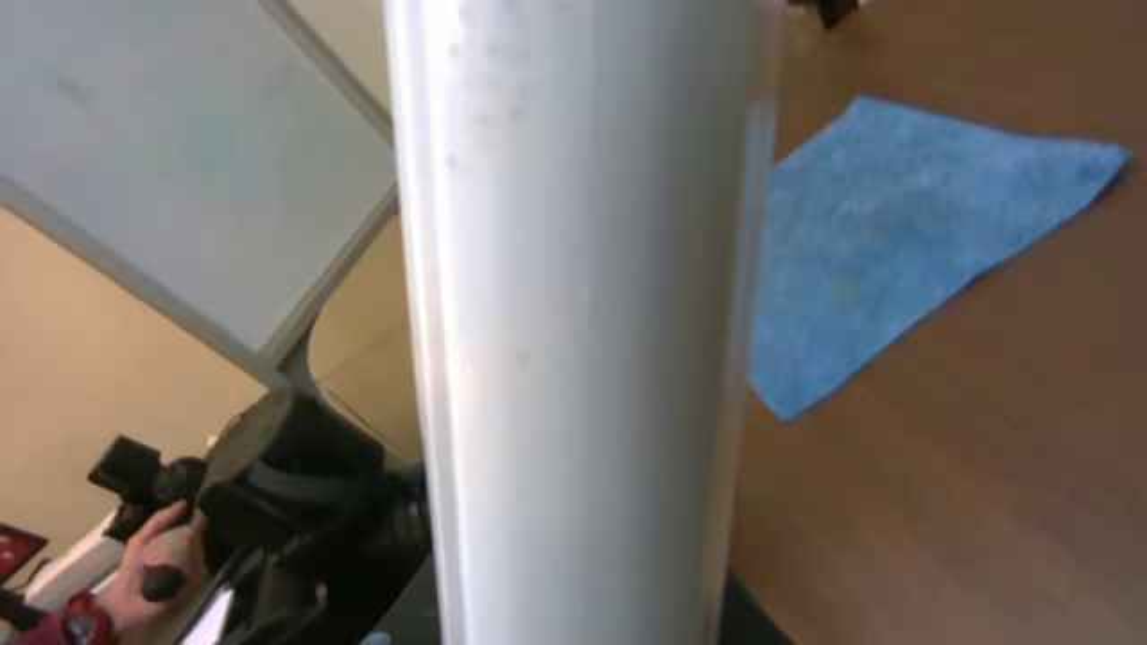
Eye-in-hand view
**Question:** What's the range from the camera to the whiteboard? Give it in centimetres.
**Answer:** Approximately 130.8 centimetres.

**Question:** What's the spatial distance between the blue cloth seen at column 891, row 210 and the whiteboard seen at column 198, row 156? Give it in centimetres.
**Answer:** Approximately 139.8 centimetres.

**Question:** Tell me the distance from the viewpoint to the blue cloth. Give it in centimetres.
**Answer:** Approximately 52.1 centimetres.

